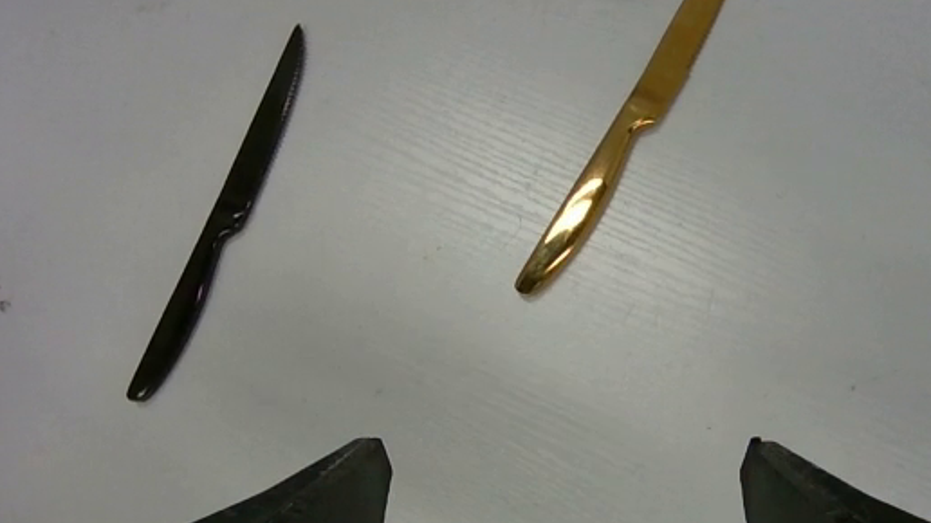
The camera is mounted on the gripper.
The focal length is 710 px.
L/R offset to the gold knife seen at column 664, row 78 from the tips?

Right: 4.8 centimetres

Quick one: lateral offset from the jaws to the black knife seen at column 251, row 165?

Left: 16.3 centimetres

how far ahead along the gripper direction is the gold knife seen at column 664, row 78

Approximately 23.7 centimetres

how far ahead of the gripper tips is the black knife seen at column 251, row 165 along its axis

Approximately 23.5 centimetres

